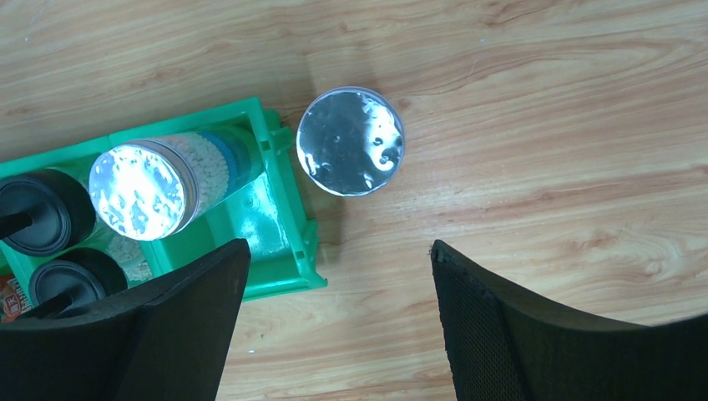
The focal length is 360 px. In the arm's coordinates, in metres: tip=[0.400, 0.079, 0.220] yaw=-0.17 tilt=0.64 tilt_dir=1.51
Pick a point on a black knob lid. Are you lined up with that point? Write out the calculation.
Black knob lid: pixel (48, 215)
Where the gripper would land, going straight down: (362, 170)
Gap right in the image ≈ -0.214 m
Gap up in the image ≈ -0.016 m
Image right, in the arm's axes = (cos(yaw), sin(yaw)) = (cos(-0.17), sin(-0.17)) = (0.986, -0.169)
Image up, in the arm's axes = (-sin(yaw), cos(yaw)) = (0.169, 0.986)
Move = gap right × image right + gap up × image up = -0.214 × (0.986, -0.169) + (-0.016) × (0.169, 0.986) = (-0.214, 0.020) m
Target = tip + move = (0.400, 0.079) + (-0.214, 0.020) = (0.186, 0.099) m
Length of the move = √((-0.214)² + 0.020²) = 0.215 m
Lined up (within 0.02 m)? 0.215 ≥ 0.02, so no
